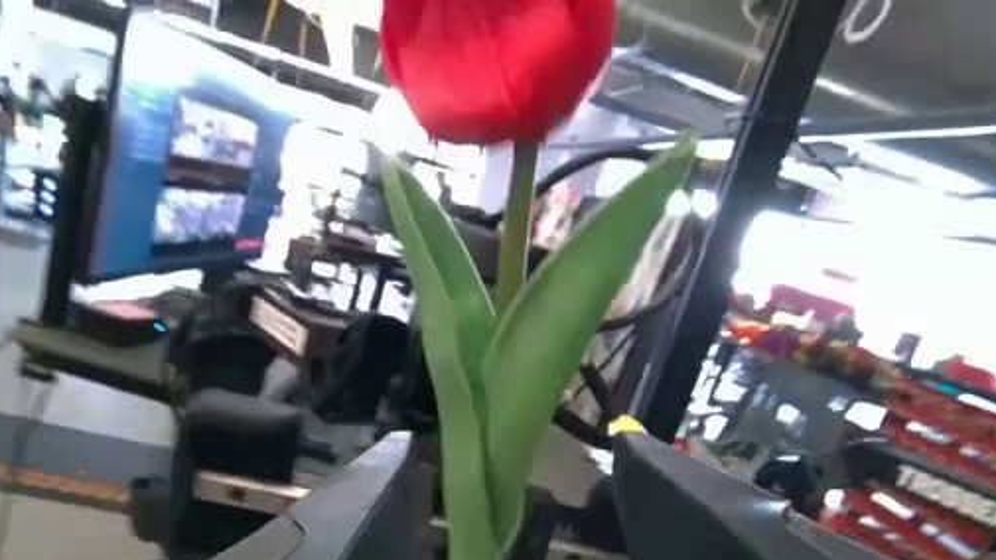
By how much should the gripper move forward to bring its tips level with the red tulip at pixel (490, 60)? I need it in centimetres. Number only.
1.1
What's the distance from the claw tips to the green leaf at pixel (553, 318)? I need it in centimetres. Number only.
2.8
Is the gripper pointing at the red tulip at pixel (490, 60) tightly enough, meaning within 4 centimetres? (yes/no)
No.
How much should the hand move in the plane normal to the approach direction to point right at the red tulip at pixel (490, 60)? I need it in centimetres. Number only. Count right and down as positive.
[-0.5, -6.5]
